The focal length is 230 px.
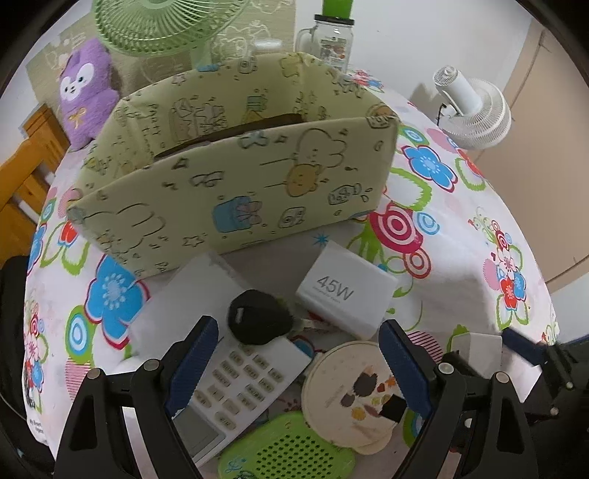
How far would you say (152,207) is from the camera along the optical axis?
3.83 inches

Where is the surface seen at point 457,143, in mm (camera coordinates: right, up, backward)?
(513, 364, -517)

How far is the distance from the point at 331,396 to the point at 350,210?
13.1cm

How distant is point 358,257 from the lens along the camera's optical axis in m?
0.149

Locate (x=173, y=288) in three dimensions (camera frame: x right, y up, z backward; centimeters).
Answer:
(-7.8, -2.0, -12.8)

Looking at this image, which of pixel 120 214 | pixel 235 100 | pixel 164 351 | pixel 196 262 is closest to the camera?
pixel 120 214

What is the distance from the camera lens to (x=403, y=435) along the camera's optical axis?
116 mm

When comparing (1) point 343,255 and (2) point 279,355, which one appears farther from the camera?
(1) point 343,255

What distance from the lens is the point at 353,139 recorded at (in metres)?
0.103

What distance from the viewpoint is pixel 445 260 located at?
180mm

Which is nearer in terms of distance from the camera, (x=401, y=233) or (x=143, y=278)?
(x=143, y=278)

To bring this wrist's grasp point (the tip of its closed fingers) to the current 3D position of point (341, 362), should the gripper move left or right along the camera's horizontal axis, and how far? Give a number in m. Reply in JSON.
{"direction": "right", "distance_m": 0.029}

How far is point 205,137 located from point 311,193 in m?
0.166

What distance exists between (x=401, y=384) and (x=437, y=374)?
0.022m

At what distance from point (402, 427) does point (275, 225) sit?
17.9 centimetres

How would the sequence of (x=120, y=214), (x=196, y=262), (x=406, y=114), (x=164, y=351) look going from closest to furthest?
(x=120, y=214), (x=164, y=351), (x=196, y=262), (x=406, y=114)

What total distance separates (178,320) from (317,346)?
0.305 feet

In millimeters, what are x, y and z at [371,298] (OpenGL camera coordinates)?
(47, -26, -136)

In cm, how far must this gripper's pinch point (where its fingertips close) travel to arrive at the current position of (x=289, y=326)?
0.8

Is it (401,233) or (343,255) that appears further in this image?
(401,233)

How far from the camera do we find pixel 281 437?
111 mm

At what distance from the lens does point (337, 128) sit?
9.5cm

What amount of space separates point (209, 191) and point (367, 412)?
0.160 m

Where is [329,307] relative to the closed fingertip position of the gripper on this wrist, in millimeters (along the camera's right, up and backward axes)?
(20, 5, -4)

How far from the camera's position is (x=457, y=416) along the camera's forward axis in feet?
0.139

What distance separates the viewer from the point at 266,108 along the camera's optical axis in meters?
0.205

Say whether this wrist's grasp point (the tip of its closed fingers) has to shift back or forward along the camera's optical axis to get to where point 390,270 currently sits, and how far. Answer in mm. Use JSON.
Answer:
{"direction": "forward", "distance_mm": 43}
